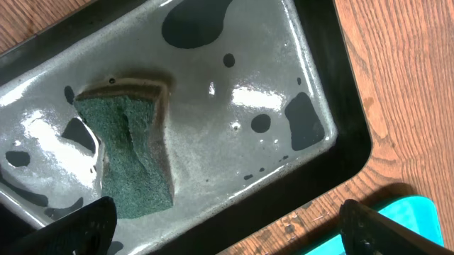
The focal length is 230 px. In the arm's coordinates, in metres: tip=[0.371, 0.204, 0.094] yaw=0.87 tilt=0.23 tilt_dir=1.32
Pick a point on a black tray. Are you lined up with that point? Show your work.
Black tray: at (234, 134)
Going straight down, the gripper lands at: (202, 130)
Error right in the picture: about 0.026 m
Error up in the picture: about -0.006 m
Picture right, in the arm's axes = (cos(yaw), sin(yaw)) = (cos(0.87), sin(0.87)) = (0.645, 0.764)
Picture up, in the arm's axes = (-sin(yaw), cos(yaw)) = (-0.764, 0.645)
Move = error right * picture right + error up * picture up = 0.026 * (0.645, 0.764) + (-0.006) * (-0.764, 0.645) = (0.021, 0.016) m
New position = tip + move = (0.371, 0.204) + (0.021, 0.016) = (0.392, 0.220) m
Distance to move = sqrt(0.021^2 + 0.016^2) = 0.026 m
Lined up (within 0.02 m)? 0.026 >= 0.02, so no
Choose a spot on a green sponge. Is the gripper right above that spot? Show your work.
Green sponge: at (131, 156)
Going straight down, the gripper lands at: (202, 130)
Error right in the picture: about -0.049 m
Error up in the picture: about -0.003 m
Picture right, in the arm's axes = (cos(yaw), sin(yaw)) = (cos(0.87), sin(0.87)) = (0.645, 0.764)
Picture up, in the arm's axes = (-sin(yaw), cos(yaw)) = (-0.764, 0.645)
Move = error right * picture right + error up * picture up = -0.049 * (0.645, 0.764) + (-0.003) * (-0.764, 0.645) = (-0.029, -0.039) m
New position = tip + move = (0.371, 0.204) + (-0.029, -0.039) = (0.342, 0.165) m
Distance to move = sqrt((-0.029)^2 + (-0.039)^2) = 0.049 m
Lined up (within 0.02 m)? 0.049 >= 0.02, so no
